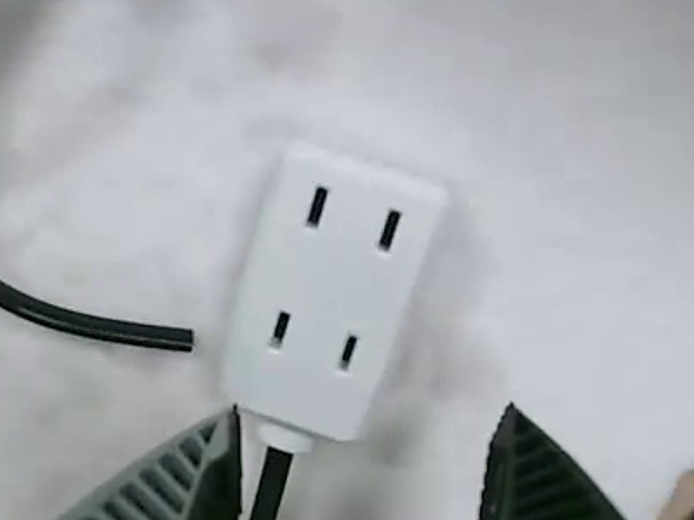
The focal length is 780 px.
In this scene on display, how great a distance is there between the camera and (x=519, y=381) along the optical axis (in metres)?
0.152

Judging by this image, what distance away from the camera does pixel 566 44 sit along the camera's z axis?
13.6 centimetres

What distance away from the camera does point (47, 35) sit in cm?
14.5

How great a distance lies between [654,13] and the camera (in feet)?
0.437

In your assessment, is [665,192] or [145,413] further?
[145,413]

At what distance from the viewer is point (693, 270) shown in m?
0.143

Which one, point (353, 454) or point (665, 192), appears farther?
point (353, 454)

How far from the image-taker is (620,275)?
144mm

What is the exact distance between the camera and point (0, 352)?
16.4cm

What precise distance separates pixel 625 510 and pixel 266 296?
8.1 centimetres

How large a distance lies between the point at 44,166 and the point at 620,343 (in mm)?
114

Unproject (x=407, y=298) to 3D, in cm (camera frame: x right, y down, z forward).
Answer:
(1.1, 0.7, 14.5)

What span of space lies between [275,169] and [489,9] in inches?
1.80

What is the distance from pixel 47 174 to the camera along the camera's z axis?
0.498 ft

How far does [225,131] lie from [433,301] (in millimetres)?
50

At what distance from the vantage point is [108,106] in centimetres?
14.7

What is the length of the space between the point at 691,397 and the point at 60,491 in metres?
0.132

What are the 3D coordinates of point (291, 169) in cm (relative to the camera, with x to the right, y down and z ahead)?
(-1.0, -1.6, 14.3)

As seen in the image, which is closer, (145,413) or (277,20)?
(277,20)

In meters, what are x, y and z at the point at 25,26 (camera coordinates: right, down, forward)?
(-0.060, -0.043, 0.145)
